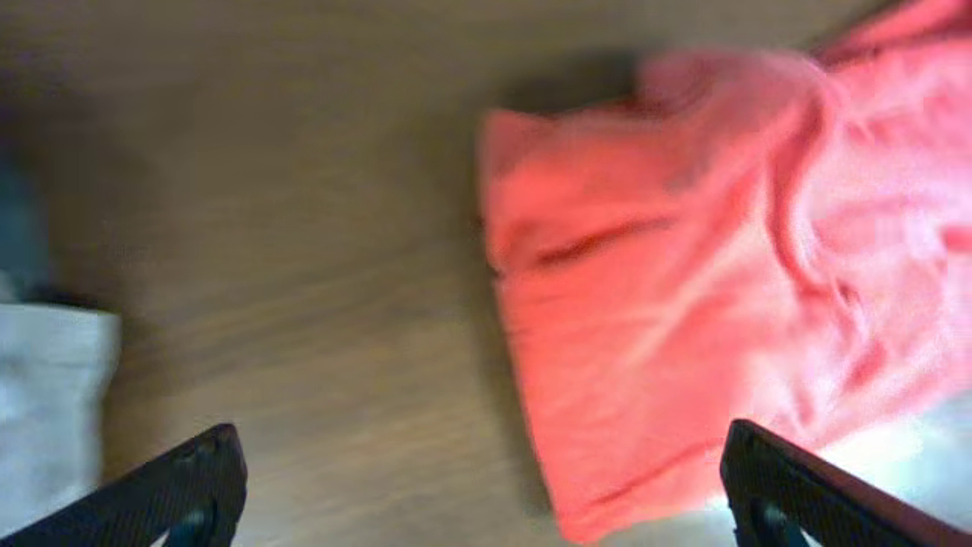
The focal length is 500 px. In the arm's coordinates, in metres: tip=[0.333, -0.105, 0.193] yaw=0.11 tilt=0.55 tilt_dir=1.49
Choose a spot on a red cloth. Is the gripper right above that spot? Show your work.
Red cloth: pixel (726, 215)
Where the gripper would land: (446, 360)
Offset right in the image ≈ 0.155 m
Offset up in the image ≈ 0.084 m
Image right, in the arm's axes = (cos(yaw), sin(yaw)) = (cos(0.11), sin(0.11)) = (0.994, 0.110)
Image up, in the arm's axes = (-sin(yaw), cos(yaw)) = (-0.110, 0.994)
Move = offset right × image right + offset up × image up = 0.155 × (0.994, 0.110) + 0.084 × (-0.110, 0.994) = (0.145, 0.101) m
Target = tip + move = (0.333, -0.105) + (0.145, 0.101) = (0.478, -0.004) m
Distance to move = √(0.145² + 0.101²) = 0.177 m
Lined up (within 0.02 m)? 0.177 ≥ 0.02, so no
